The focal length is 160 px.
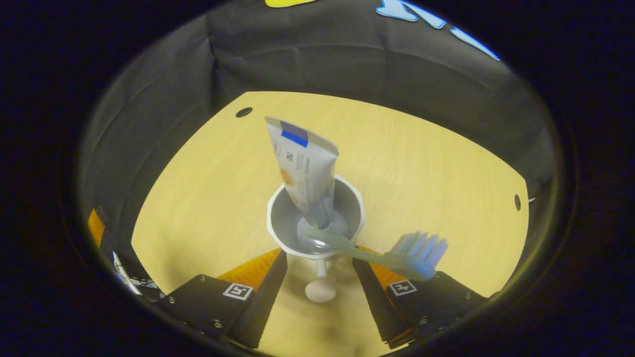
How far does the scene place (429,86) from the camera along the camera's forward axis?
0.856 ft

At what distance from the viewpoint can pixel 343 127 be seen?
319 mm

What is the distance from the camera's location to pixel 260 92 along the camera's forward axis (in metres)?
0.45

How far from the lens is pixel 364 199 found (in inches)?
9.01

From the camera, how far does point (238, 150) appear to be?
0.30m

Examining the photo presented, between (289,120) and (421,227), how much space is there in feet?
1.18

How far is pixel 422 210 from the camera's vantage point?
21.3cm

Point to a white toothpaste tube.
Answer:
[303,168]

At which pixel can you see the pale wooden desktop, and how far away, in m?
(421,163), 0.259 m

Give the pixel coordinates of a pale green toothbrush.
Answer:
(392, 257)

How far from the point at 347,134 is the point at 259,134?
0.625 ft

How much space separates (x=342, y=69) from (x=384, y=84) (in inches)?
5.19

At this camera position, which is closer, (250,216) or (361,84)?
(250,216)

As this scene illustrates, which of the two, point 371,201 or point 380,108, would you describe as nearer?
point 371,201

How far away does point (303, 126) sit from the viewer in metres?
0.33

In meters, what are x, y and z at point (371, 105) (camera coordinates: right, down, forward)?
(0.142, -0.237, 0.367)

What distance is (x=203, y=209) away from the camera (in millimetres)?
235

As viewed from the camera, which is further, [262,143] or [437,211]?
[262,143]

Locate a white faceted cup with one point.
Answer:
(279,224)

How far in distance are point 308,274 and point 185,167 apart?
381 millimetres

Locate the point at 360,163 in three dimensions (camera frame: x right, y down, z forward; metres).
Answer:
(0.071, -0.036, 0.264)
